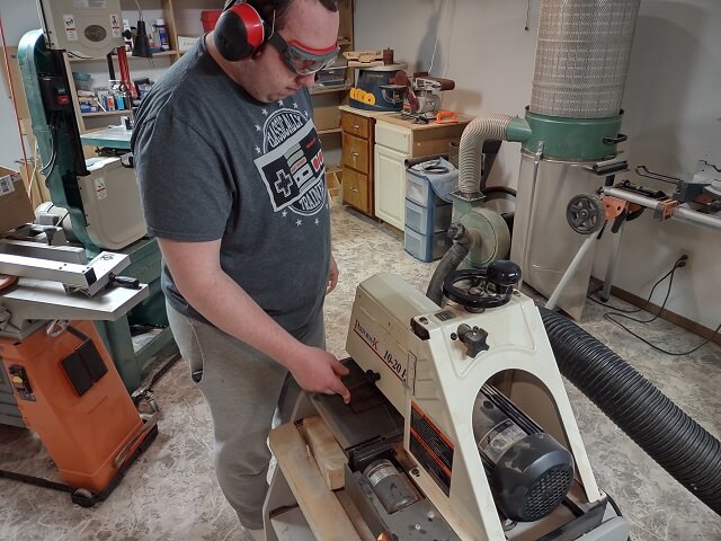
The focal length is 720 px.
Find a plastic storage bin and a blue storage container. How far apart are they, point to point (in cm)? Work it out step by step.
Plastic storage bin: pixel (426, 245), depth: about 365.6 cm
Blue storage container: pixel (425, 185), depth: about 352.8 cm
Offset in the image plane: about 28.9 cm
Depth offset = 365.6 - 352.8 = 12.8 cm
Straight-line distance = sqrt(offset in the image plane^2 + depth offset^2) = sqrt(28.9^2 + 12.8^2) = 31.6 cm
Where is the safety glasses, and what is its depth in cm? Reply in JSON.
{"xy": [303, 55], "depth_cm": 139.0}
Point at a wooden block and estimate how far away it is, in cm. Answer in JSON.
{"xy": [326, 452], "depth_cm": 145.1}
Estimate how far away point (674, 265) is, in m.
2.991
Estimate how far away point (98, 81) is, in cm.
411.4
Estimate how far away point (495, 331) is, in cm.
131.8
